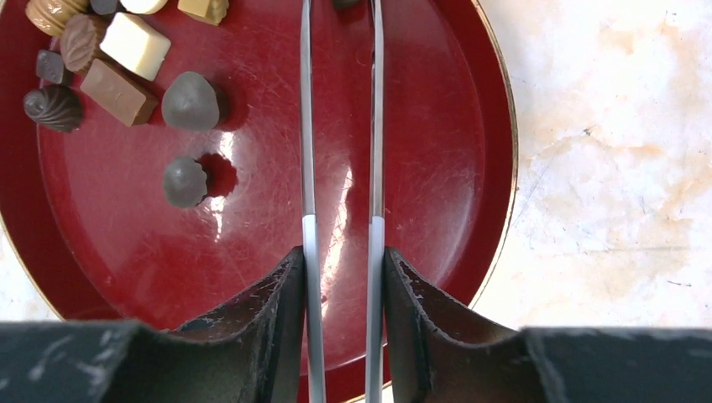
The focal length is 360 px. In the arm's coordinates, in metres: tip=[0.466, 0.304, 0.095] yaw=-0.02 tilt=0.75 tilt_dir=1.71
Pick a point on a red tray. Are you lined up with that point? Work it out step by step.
Red tray: pixel (127, 256)
Going straight down, the gripper lands at: (364, 224)
Gap right in the picture ≈ -0.161 m
Gap up in the picture ≈ -0.028 m
Picture right, in the arm's axes = (cos(yaw), sin(yaw)) = (cos(-0.02), sin(-0.02)) = (1.000, -0.020)
Picture up, in the arm's axes = (-sin(yaw), cos(yaw)) = (0.020, 1.000)
Move = gap right × picture right + gap up × picture up = -0.161 × (1.000, -0.020) + (-0.028) × (0.020, 1.000) = (-0.162, -0.025) m
Goal = tip + move = (0.466, 0.304) + (-0.162, -0.025) = (0.304, 0.279) m
Length of the move = √((-0.162)² + (-0.025)²) = 0.164 m
Lined up (within 0.02 m)? 0.164 ≥ 0.02, so no
